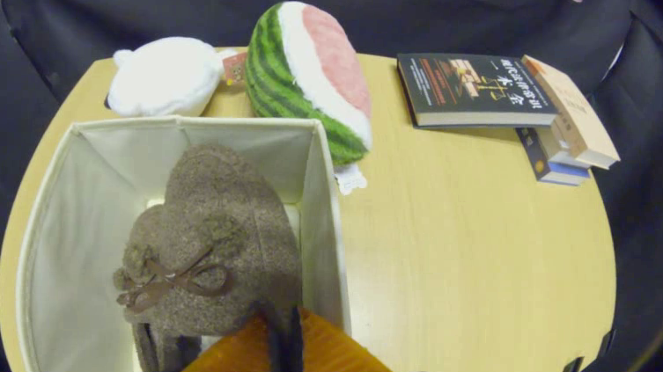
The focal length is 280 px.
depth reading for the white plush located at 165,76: 272 mm
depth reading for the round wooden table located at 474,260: 323 mm
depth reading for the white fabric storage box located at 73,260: 141 mm
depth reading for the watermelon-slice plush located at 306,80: 265 mm
